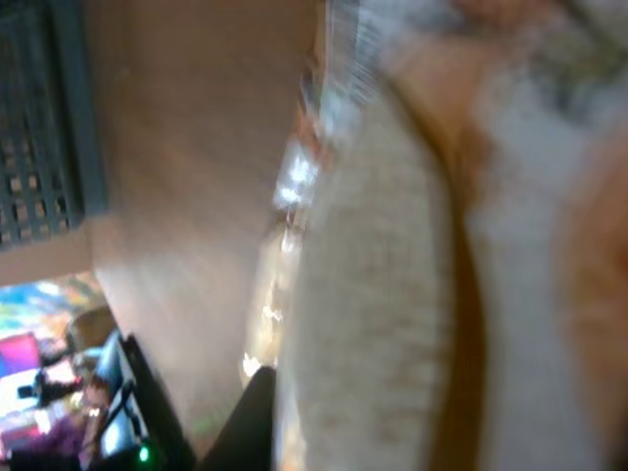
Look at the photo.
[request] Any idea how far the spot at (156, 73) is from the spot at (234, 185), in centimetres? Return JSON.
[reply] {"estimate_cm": 13.2}
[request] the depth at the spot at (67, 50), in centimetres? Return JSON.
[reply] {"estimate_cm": 46.9}
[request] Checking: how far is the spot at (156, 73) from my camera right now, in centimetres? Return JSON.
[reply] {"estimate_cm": 28.6}
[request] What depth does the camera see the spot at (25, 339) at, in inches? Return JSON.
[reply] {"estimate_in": 80.6}
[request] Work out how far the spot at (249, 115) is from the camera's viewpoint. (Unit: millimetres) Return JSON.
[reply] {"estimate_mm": 187}
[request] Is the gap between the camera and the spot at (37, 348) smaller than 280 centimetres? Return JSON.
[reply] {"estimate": true}
